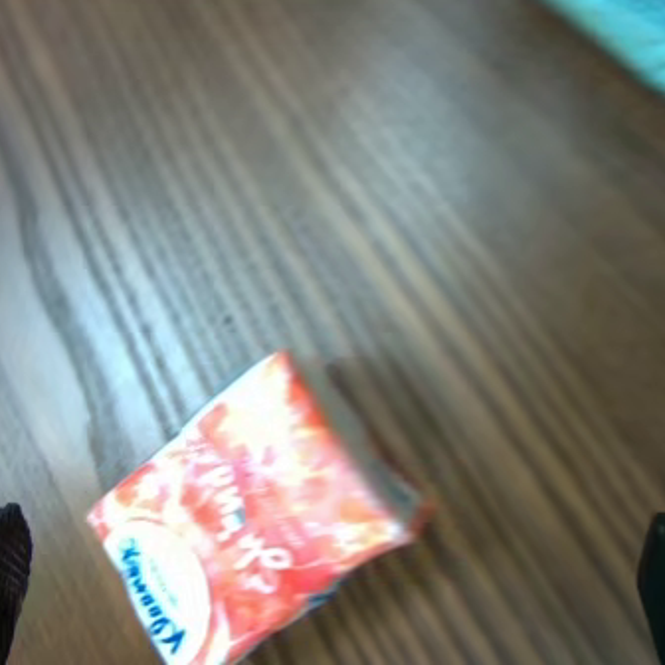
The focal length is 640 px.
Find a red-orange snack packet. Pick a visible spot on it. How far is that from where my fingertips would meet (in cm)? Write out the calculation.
Where the fingertips would meet: at (333, 542), depth ≈ 9.5 cm
Red-orange snack packet: at (268, 503), depth ≈ 14.6 cm
Ahead = object depth − fingertip depth = 14.6 − 9.5 = 5.1 cm
Right of the fingertips ≈ -1.5 cm
Down from the fingertips ≈ 1.0 cm
Straight-line distance = √(ahead² + right² + down²) = √(5.1² + (-1.5)² + 1.0²) = 5.4 cm
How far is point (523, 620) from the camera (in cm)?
15.3
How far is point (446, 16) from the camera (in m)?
0.181
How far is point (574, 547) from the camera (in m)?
0.151
